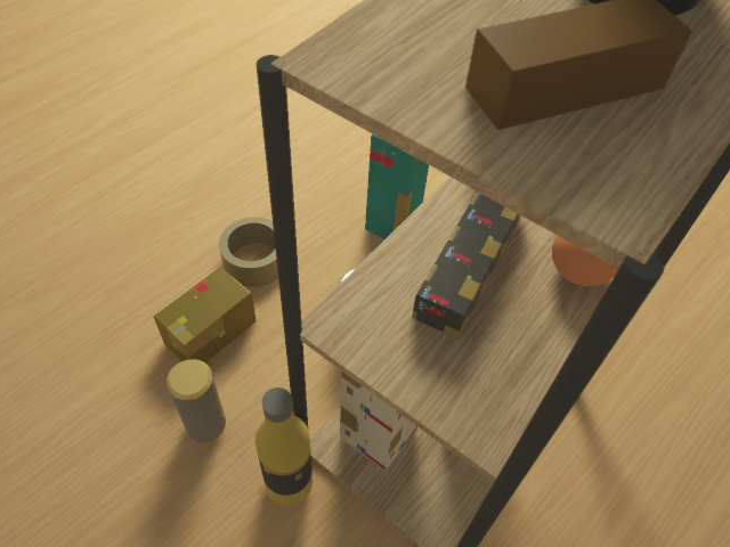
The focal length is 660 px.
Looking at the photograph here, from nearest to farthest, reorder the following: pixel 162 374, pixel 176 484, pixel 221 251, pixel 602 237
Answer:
1. pixel 602 237
2. pixel 176 484
3. pixel 162 374
4. pixel 221 251

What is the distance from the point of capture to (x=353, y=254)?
1.052m

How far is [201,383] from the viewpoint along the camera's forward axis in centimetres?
75.7

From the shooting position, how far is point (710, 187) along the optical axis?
1.951 ft

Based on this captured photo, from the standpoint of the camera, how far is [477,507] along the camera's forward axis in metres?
0.811

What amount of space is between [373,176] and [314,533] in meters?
0.502

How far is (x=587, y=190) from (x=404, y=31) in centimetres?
15.7

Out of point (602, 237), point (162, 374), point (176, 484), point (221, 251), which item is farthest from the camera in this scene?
point (221, 251)

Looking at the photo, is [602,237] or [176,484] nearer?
[602,237]

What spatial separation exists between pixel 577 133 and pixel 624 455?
2.120ft

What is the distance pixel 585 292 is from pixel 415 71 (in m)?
0.356

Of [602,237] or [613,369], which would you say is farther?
[613,369]

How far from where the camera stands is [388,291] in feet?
2.108

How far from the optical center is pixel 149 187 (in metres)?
1.122

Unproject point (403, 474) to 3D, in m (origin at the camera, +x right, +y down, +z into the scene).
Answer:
(0.048, 0.253, 0.831)

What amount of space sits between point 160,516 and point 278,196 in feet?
1.719

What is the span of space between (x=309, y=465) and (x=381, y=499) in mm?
114

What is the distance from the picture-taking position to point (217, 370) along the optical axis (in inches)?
36.10

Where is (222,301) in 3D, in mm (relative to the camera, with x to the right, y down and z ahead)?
(-196, 38, 897)

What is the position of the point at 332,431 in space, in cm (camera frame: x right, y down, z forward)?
(-4.3, 20.7, 86.1)

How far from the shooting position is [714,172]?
58.3 cm

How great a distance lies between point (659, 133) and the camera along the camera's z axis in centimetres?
35.4
